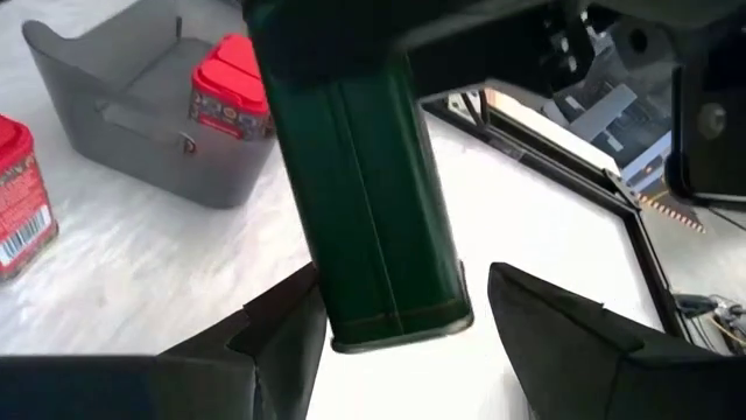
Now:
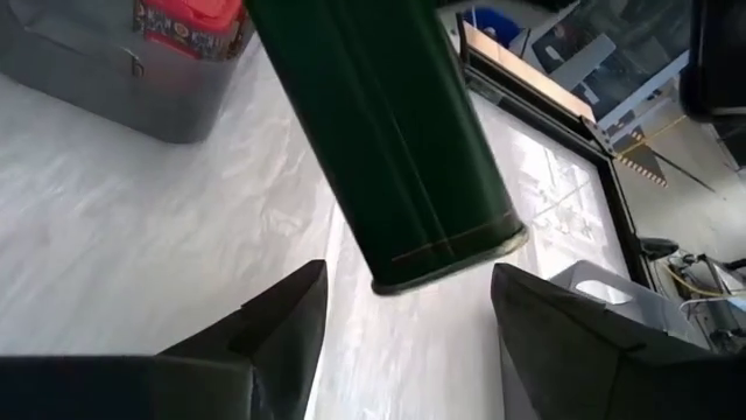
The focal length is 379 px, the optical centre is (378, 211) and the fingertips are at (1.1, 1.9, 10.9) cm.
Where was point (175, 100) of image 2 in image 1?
[219, 172]
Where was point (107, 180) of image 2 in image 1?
[158, 243]
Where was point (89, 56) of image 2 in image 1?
[150, 136]
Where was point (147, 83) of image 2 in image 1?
[197, 158]
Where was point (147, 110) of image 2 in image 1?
[195, 180]
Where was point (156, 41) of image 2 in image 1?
[208, 123]
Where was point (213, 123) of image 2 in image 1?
[251, 190]
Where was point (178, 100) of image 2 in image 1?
[222, 172]
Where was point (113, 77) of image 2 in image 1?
[169, 154]
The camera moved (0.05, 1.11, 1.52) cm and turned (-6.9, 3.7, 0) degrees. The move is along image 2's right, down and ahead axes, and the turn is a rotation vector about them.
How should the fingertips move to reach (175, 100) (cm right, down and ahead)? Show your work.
Same point in image 1: (219, 172)
Lens distortion: small
With the camera's turn undone = (219, 172) rotated by (6.9, -3.7, 0) degrees = (186, 123)
Parallax in y = 123 - 100 = 23 px
Pixels from centre = 123 - 211 = -88 px
Depth = (focal length * move down - pixels from centre * move ahead) / parallax = (379 * 1.11 - (-88) * 1.52) / 23 = (420.69 - (-133.76)) / 23 = 554.45 / 23 = 24.1 cm
Right of the camera ~ -13.1 cm
Down from the camera ~ -7.1 cm
From the fingertips = (right, down, depth) - fingertips = (-13.1, -7.1, 24.1) - (1.1, 1.9, 10.9) = (-14.2, -9.0, 13.2) cm
If I closed now, would that point be between the fingertips? no
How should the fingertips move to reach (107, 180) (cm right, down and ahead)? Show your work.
Same point in image 1: (158, 243)
Lens distortion: small
With the camera's turn undone = (158, 243) rotated by (6.9, -3.7, 0) degrees = (125, 198)
Parallax in x = 125 - 107 = 18 px
Pixels from centre = 125 - 378 = -253 px
Depth = (focal length * move right - pixels from centre * move ahead) / parallax = (379 * 0.05 - (-253) * 1.52) / 18 = (18.95 - (-384.56)) / 18 = 403.51 / 18 = 22.4 cm
Right of the camera ~ -16.2 cm
Down from the camera ~ -1.9 cm
From the fingertips = (right, down, depth) - fingertips = (-16.2, -1.9, 22.4) - (1.1, 1.9, 10.9) = (-17.3, -3.8, 11.5) cm
If I closed now, would that point be between the fingertips? no
